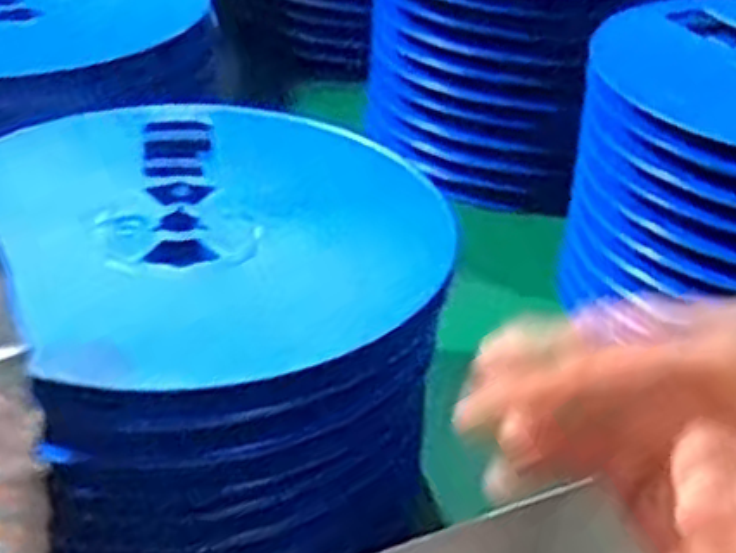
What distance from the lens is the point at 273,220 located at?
1.201 feet

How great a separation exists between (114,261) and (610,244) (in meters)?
0.226

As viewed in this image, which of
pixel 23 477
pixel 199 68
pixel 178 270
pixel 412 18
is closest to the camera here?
pixel 23 477

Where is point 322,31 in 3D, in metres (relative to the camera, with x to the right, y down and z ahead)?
(-0.029, -0.156, 0.721)

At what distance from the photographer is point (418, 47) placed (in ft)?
1.967

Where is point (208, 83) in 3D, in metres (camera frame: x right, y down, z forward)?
(-0.070, -0.084, 0.492)

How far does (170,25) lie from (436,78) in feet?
0.528

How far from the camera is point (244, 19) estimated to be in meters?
0.751

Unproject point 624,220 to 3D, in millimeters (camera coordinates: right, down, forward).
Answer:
(107, -23, 470)

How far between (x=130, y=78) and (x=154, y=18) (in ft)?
0.114

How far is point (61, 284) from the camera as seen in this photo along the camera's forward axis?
329 millimetres

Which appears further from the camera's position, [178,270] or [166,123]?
[166,123]

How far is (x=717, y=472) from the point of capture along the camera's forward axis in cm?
24.3

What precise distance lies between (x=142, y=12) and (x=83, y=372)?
0.799 ft

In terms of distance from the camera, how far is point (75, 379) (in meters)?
0.297

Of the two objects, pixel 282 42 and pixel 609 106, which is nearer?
pixel 609 106

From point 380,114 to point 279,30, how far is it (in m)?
0.145

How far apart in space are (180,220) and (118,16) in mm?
165

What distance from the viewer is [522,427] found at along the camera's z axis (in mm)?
292

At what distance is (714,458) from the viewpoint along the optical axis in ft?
0.800

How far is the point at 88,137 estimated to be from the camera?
408mm

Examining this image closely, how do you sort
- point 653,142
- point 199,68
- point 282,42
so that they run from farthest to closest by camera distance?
point 282,42, point 199,68, point 653,142
